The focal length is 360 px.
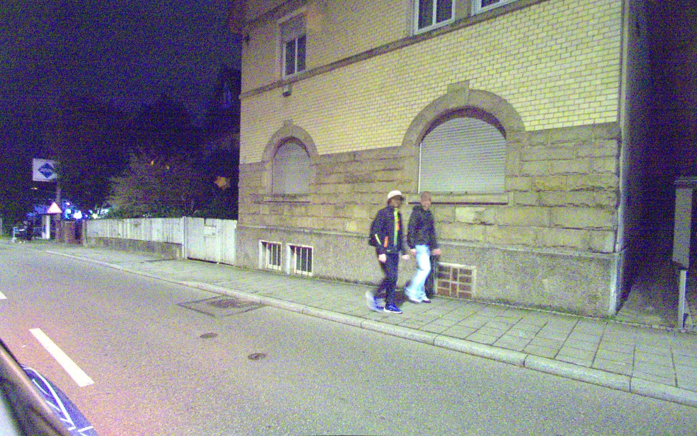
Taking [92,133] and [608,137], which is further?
[92,133]

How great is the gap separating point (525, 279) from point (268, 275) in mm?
6129

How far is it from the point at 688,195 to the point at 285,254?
10.4 metres

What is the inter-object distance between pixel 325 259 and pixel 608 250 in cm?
539

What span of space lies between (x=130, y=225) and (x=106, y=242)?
3403 millimetres

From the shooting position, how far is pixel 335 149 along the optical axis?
27.6 ft

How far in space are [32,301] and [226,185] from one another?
21494 millimetres

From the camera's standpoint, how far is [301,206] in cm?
909

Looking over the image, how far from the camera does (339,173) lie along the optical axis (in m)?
8.24

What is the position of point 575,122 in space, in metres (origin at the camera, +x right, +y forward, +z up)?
(3.37, 5.26, 1.33)

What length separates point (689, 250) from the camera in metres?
9.20

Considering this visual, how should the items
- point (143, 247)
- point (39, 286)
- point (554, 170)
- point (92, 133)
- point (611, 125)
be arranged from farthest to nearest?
point (92, 133) → point (143, 247) → point (39, 286) → point (554, 170) → point (611, 125)

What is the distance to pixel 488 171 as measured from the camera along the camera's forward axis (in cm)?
627

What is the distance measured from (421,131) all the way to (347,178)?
77.3 inches

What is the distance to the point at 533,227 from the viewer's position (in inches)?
220

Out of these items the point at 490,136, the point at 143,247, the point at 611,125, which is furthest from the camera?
the point at 143,247

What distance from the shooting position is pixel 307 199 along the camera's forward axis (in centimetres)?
890

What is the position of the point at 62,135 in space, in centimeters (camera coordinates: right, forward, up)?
(-2040, 2632, 572)

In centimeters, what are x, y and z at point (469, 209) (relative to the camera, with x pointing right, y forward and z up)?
(218, 625, 11)

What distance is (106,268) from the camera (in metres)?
12.1

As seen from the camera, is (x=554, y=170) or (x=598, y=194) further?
(x=554, y=170)

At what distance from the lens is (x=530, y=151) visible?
560cm

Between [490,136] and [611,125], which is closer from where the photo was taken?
[611,125]
